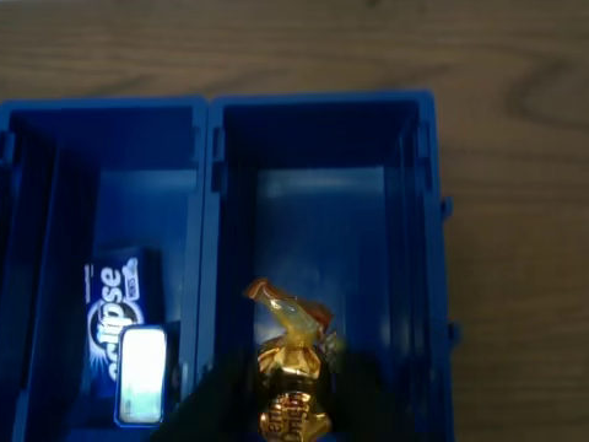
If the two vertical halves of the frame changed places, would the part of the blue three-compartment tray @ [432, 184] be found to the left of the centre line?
yes
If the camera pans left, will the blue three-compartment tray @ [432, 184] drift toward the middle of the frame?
no
